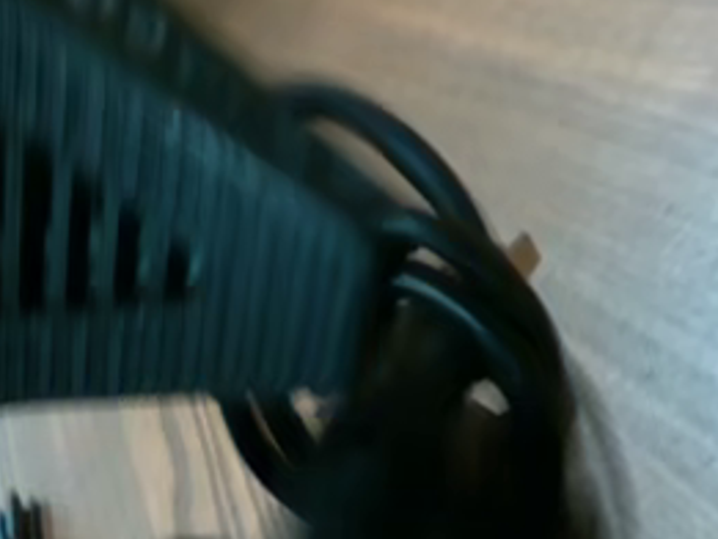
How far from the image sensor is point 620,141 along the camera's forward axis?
0.304 meters

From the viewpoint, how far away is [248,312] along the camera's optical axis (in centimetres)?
7.5

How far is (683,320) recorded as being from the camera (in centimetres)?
24.8

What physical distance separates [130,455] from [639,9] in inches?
13.20

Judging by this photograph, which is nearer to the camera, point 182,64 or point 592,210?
point 182,64

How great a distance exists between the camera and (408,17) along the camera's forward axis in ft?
1.585

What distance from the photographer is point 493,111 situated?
37.4 centimetres

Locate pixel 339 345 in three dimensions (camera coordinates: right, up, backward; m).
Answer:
(-0.002, -0.006, -0.074)

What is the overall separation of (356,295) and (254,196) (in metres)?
0.011

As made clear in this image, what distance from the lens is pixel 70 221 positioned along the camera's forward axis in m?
0.075

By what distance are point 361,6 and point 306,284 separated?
1.629 feet

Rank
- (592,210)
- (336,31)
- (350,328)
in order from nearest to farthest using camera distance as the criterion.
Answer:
(350,328)
(592,210)
(336,31)

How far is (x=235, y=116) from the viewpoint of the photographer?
0.244ft

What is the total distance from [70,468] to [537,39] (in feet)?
1.202

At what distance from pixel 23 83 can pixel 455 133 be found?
0.328m

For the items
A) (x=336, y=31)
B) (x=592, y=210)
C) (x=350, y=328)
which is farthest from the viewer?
(x=336, y=31)

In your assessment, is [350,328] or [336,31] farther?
[336,31]

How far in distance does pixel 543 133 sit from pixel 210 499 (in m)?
0.212

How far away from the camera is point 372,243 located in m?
0.072

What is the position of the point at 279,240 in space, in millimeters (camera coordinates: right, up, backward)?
(-6, 2, -72)

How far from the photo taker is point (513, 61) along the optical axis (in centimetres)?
38.2

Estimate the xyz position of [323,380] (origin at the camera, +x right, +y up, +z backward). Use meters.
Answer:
(-0.003, -0.009, -0.075)
